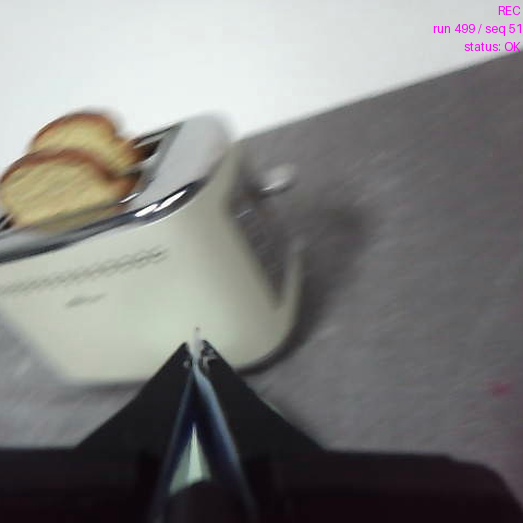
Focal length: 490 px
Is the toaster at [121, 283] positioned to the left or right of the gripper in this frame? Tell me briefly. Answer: Going by the photo, left.
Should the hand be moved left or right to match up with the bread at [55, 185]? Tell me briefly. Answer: I'm going with left.
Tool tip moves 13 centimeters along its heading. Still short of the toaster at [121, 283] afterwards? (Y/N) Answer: Y
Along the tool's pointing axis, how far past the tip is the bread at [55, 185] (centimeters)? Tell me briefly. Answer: About 23.8 centimeters, forward only.
